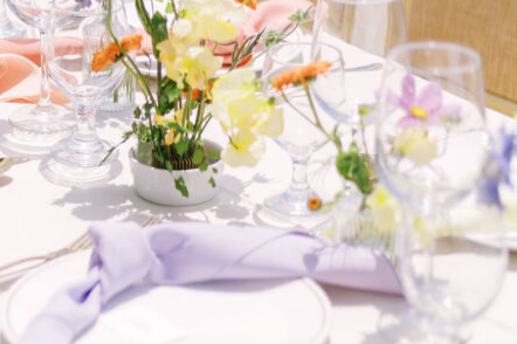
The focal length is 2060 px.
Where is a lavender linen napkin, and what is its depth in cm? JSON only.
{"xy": [177, 265], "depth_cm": 177.4}
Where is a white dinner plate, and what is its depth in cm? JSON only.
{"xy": [180, 331], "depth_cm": 169.2}
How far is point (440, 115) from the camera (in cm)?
163.3
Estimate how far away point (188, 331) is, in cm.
169.4
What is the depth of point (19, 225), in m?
1.894
